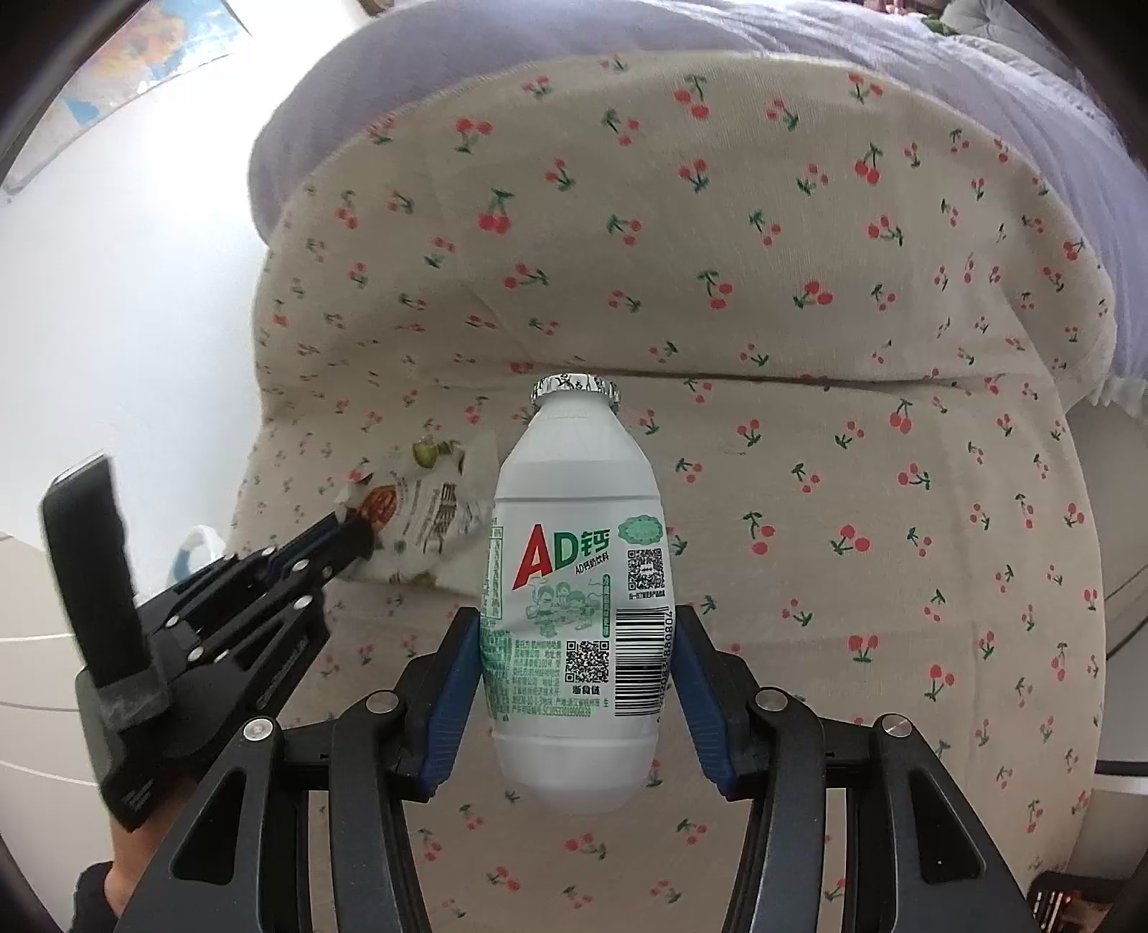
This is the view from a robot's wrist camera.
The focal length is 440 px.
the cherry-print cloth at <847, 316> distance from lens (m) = 0.149
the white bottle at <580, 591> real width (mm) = 45
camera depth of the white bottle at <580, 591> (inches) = 3.8
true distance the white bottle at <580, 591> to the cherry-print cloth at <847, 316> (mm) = 159
